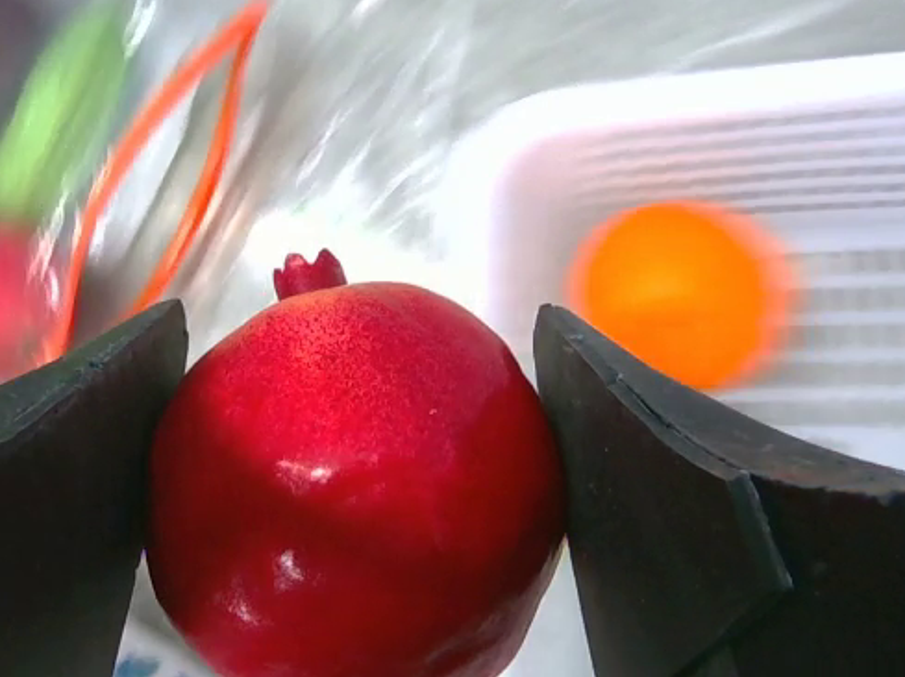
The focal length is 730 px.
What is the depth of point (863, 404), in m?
0.301
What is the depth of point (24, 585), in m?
0.085
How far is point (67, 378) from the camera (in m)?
0.102
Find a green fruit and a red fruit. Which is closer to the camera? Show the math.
Green fruit: at (50, 145), depth ≈ 37.5 cm
Red fruit: at (356, 524), depth ≈ 9.7 cm
Depths: 9.7 < 37.5
Closer: red fruit
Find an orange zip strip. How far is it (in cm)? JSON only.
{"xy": [241, 34], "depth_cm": 39.5}
